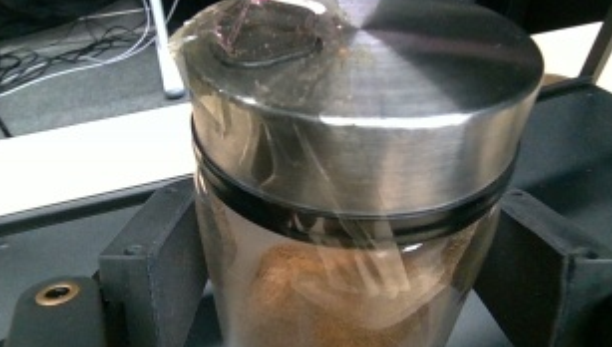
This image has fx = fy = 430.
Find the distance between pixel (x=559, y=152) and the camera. Looks like 10.9in.
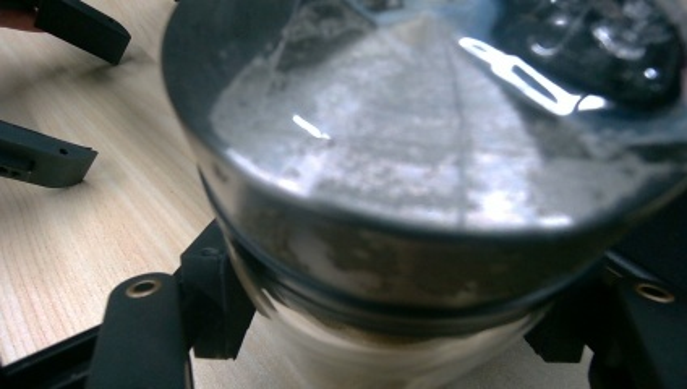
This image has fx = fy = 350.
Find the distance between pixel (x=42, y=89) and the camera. Looks like 7.3in.
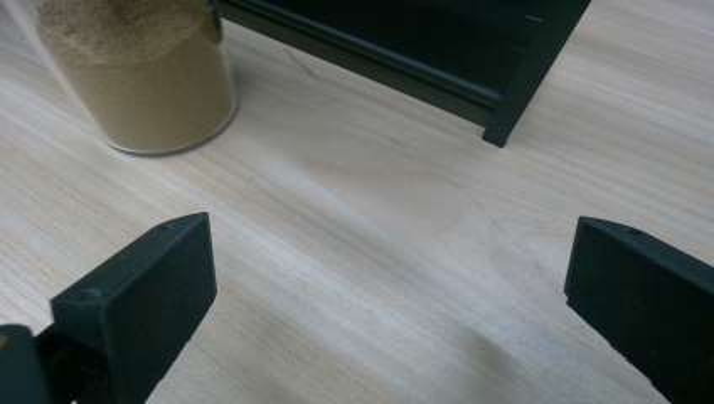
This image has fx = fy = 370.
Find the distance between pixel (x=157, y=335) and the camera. Looks like 2.5in.
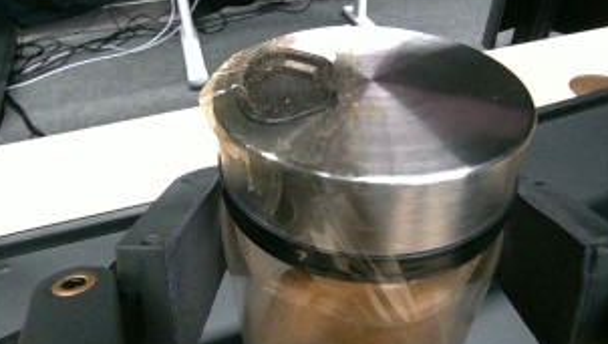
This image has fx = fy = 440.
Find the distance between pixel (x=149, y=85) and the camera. Looks like 58.0in.
